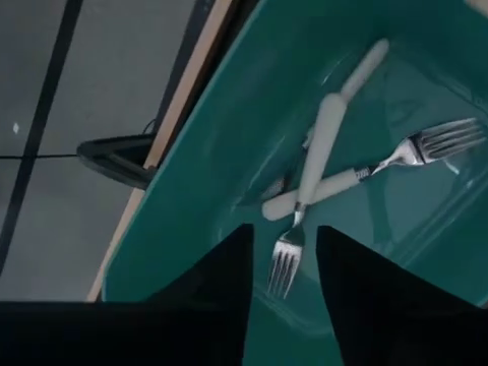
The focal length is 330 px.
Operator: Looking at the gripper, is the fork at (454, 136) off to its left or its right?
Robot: right
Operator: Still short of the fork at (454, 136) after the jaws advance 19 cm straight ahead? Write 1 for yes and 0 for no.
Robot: 0
